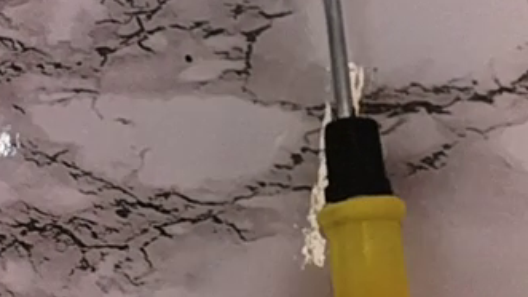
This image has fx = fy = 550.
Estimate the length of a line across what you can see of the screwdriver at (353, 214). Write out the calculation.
True size ≈ 1.8 cm
Edge pixels: (319, 219), (405, 209)
Size in the image = √((405 - 319)² + (219 - 209)²) = 87 px
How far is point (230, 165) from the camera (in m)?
0.131
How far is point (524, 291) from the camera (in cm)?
11.7
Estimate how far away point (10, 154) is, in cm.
13.4
